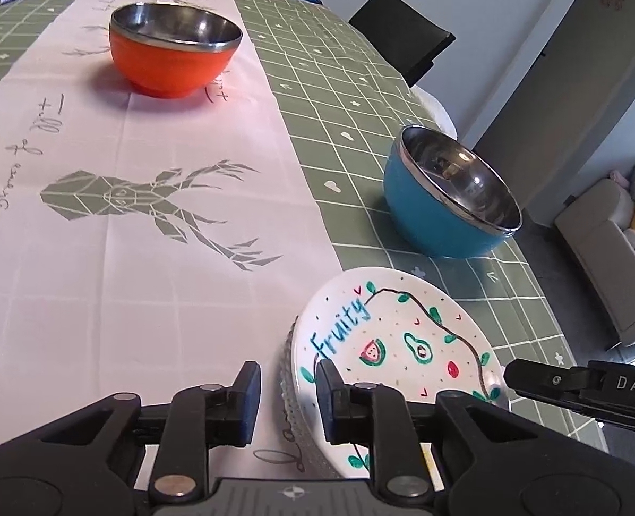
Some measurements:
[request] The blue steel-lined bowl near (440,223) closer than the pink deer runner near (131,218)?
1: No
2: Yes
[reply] 1
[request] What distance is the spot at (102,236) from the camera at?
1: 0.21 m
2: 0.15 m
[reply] 1
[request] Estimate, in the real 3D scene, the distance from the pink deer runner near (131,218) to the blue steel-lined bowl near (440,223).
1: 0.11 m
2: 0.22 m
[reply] 2
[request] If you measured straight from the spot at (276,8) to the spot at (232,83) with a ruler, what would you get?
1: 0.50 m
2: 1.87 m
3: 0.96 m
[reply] 1
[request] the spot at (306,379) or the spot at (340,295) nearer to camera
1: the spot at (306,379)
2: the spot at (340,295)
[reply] 1
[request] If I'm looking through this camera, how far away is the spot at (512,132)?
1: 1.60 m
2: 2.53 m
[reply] 2
